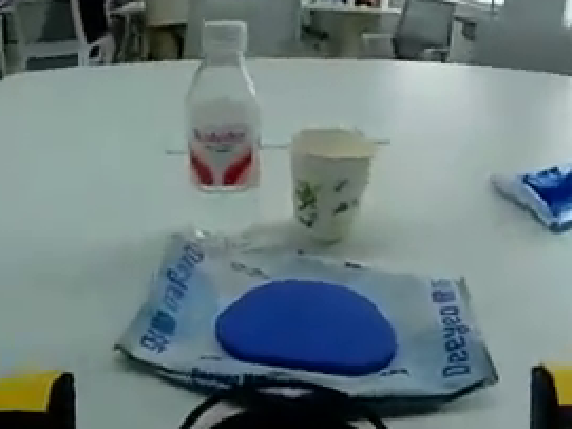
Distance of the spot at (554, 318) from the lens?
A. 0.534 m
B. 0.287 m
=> B.
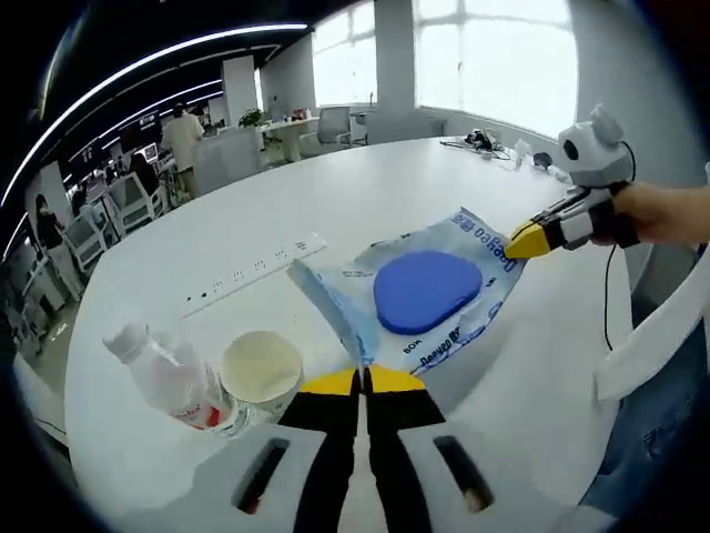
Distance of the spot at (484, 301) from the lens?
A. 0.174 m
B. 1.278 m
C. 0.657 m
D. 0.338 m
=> A.
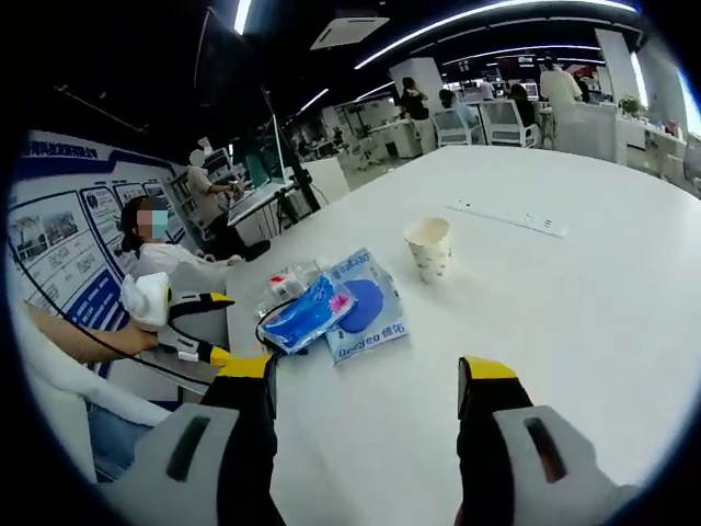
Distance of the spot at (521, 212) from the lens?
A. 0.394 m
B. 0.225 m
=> A.
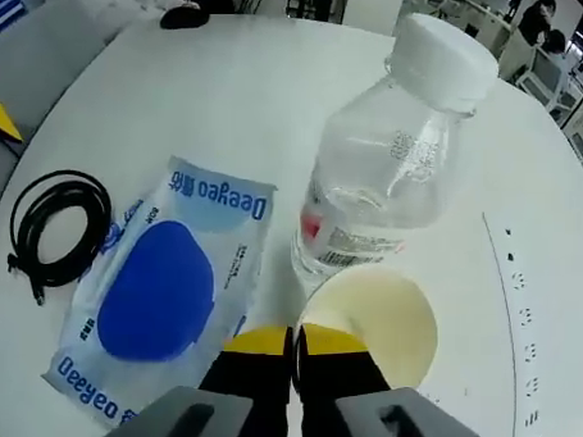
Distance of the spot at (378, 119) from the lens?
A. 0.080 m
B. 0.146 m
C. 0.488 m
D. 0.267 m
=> A.
